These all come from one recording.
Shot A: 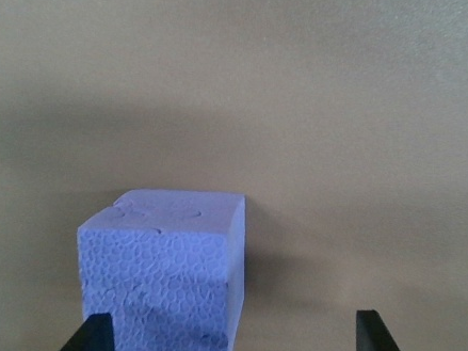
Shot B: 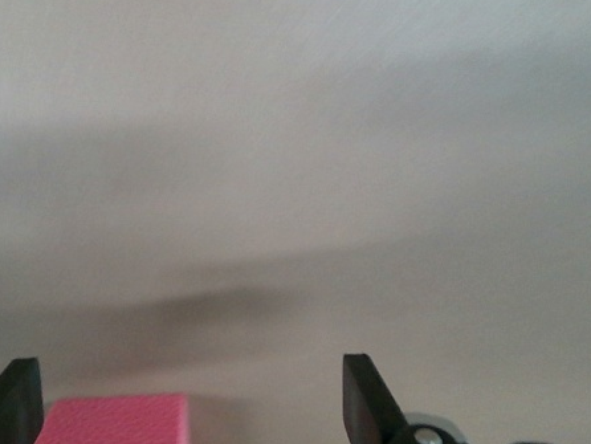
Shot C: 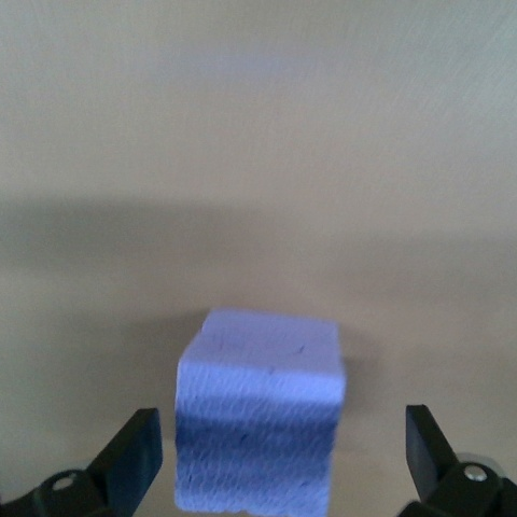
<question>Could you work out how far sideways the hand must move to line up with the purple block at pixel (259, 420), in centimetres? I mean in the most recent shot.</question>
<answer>Left: 0.7 cm.</answer>
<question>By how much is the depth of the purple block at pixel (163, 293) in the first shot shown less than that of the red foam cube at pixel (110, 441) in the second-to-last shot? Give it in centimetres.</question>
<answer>5.9 cm.</answer>
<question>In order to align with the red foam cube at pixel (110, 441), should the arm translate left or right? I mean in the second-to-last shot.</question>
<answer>Left.</answer>
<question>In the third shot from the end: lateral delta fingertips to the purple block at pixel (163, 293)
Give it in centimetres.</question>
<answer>Left: 2.6 cm.</answer>
